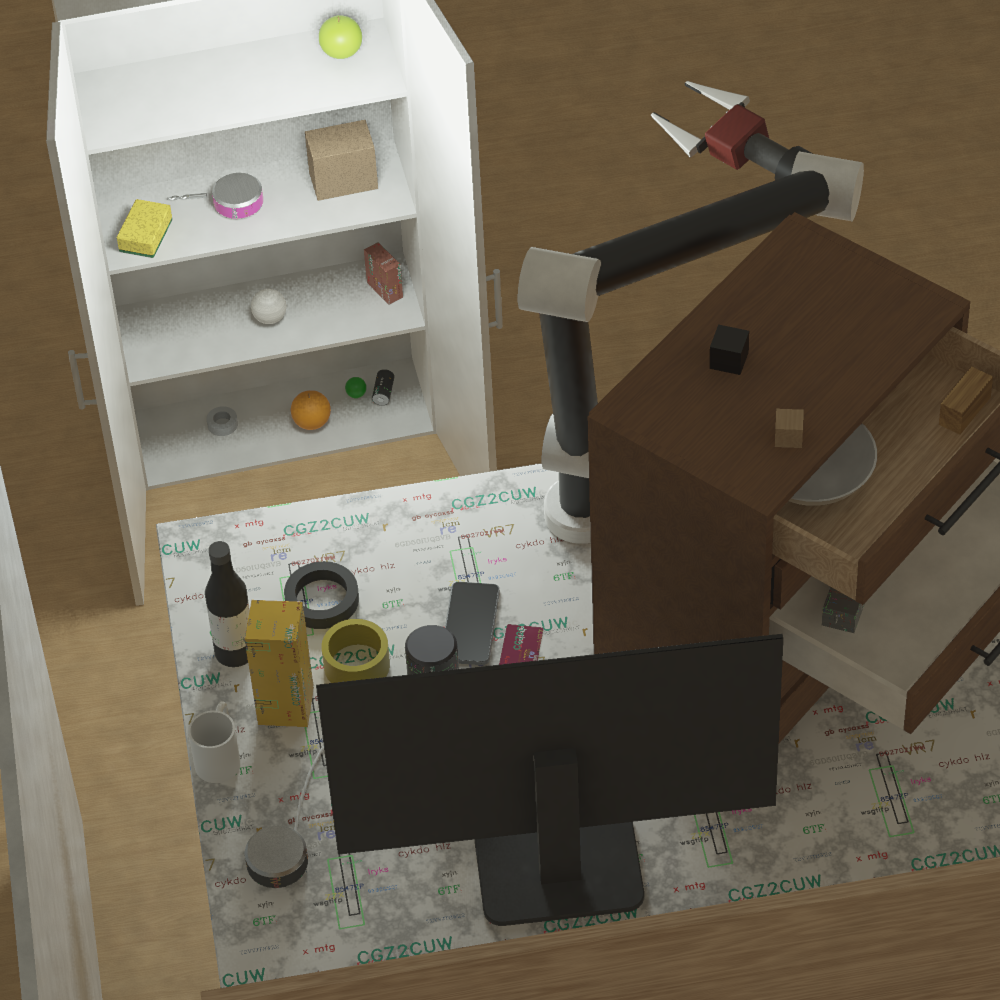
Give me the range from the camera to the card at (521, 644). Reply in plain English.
476 centimeters or so.
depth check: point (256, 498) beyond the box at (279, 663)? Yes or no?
Yes
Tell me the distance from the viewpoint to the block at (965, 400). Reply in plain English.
Approximately 440 centimeters.
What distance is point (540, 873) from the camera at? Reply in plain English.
Point (540, 873) sits about 447 centimeters away.
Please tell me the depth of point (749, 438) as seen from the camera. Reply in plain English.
Estimated at 429 centimeters.
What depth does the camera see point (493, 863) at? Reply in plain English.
It's roughly 451 centimeters from the lens.
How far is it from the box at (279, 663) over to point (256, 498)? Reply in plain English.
Estimated: 139 centimeters.
